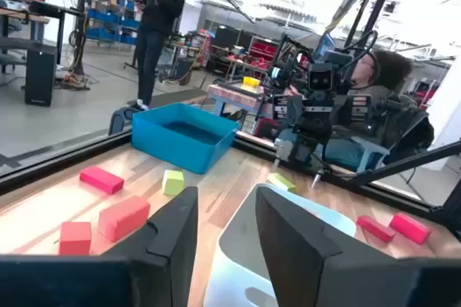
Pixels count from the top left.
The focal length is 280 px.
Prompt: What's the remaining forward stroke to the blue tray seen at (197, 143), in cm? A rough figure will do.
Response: Roughly 42 centimetres.

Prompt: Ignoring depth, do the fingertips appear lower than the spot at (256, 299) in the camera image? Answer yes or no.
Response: No.

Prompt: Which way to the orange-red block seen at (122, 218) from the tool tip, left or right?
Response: Left.

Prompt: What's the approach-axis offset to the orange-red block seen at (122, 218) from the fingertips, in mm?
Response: Roughly 194 millimetres.

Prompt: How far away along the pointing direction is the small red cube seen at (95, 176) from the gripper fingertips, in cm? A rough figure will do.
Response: Roughly 30 centimetres.

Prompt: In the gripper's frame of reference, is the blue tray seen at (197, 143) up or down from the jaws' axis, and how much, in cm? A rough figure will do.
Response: Down by 11 centimetres.

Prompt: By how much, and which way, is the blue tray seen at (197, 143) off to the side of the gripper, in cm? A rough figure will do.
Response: Left by 3 centimetres.

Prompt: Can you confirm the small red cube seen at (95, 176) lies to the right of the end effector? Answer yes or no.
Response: No.

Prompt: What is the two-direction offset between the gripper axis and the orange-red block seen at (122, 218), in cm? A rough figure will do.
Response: Left by 11 centimetres; down by 13 centimetres.

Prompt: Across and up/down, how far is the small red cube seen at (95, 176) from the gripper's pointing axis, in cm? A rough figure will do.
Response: Left by 18 centimetres; down by 13 centimetres.

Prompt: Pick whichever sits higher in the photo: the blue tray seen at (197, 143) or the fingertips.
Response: The blue tray seen at (197, 143).

